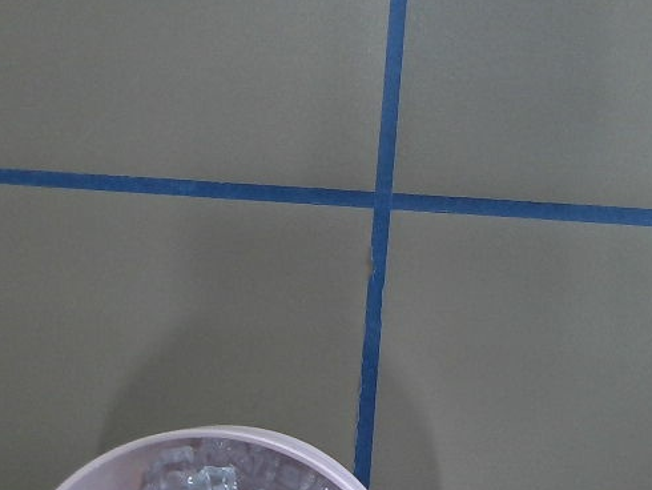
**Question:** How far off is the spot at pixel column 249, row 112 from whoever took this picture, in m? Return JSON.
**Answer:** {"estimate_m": 0.383}

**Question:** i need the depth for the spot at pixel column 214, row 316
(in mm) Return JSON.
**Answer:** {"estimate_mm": 382}

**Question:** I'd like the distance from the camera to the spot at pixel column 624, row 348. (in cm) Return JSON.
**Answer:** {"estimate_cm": 34.7}

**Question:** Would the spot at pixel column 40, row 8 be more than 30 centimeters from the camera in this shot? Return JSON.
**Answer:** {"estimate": true}

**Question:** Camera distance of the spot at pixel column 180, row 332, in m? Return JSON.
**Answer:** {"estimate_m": 0.385}

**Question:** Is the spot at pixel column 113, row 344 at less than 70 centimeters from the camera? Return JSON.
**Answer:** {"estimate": true}

